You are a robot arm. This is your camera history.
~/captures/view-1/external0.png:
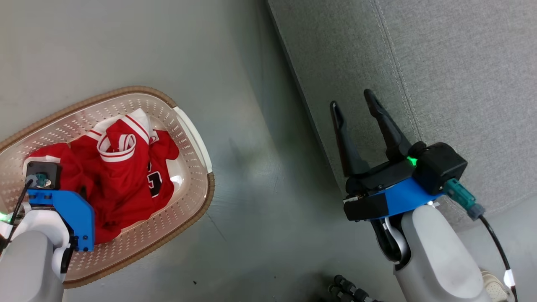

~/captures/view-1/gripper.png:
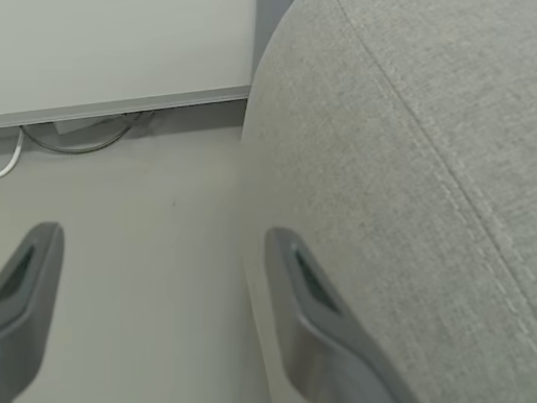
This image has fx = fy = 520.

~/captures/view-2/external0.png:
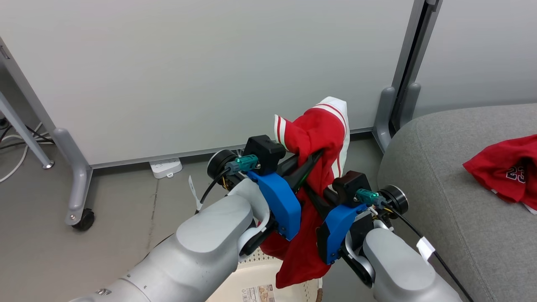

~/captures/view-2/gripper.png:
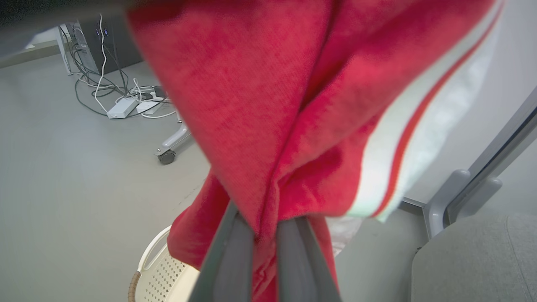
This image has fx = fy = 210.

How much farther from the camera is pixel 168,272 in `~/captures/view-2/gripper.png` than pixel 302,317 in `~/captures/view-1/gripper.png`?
375 millimeters.

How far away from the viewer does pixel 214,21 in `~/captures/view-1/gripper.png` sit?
602 millimeters.

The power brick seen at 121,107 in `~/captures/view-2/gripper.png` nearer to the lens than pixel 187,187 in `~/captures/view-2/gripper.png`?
No.

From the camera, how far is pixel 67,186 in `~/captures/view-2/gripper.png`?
708 millimeters.

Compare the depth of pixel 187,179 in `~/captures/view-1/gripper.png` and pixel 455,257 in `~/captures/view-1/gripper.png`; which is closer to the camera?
Pixel 455,257 in `~/captures/view-1/gripper.png`.

